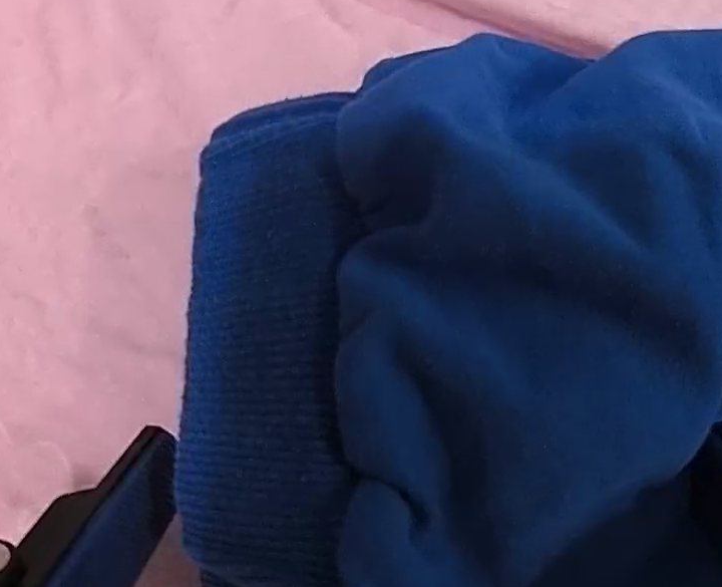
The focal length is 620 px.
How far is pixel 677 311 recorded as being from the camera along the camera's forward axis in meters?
0.075

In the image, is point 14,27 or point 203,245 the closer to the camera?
point 203,245

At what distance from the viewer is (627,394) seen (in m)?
0.076

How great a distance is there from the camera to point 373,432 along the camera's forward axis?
81 millimetres

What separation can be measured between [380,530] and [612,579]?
35 mm

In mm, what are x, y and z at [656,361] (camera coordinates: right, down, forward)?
(40, 10, 76)

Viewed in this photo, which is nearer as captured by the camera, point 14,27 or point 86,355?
point 86,355

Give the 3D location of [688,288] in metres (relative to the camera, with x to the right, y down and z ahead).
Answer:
(0.044, 0.000, 0.075)

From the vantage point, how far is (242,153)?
0.112 meters

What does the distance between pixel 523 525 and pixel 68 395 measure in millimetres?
119

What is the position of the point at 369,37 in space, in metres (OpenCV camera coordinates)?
(0.001, -0.074, 0.168)

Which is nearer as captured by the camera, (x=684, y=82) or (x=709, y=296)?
(x=709, y=296)

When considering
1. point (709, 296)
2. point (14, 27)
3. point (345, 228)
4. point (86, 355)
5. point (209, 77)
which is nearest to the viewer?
point (709, 296)

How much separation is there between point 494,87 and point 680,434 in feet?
0.209

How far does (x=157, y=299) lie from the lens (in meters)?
0.149

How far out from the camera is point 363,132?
95 millimetres

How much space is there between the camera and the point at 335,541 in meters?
0.081

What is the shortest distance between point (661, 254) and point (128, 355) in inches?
4.78

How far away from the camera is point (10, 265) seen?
16.4 cm

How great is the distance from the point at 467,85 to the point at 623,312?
45mm

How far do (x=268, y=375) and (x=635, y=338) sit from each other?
54 millimetres

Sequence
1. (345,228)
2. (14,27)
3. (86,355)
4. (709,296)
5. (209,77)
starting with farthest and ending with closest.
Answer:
(14,27) → (209,77) → (86,355) → (345,228) → (709,296)

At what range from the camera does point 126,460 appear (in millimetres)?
100
